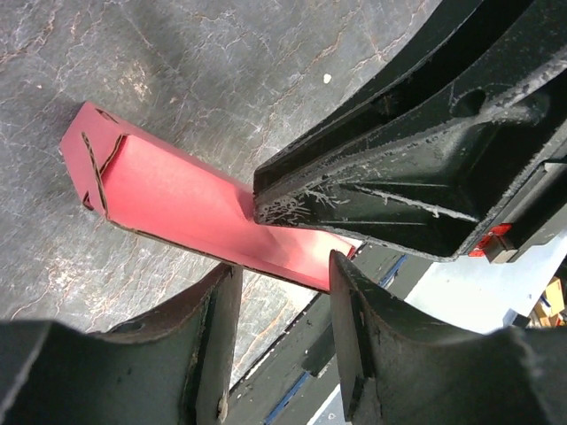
Between point (x=11, y=225) and point (x=135, y=271), the one lying at greater depth is point (x=135, y=271).
The estimated depth of point (x=101, y=112) from the camera is 0.148 meters.
Point (x=423, y=189) has a depth from the camera of 0.121 meters.
The depth of point (x=453, y=113) is 0.086 meters.
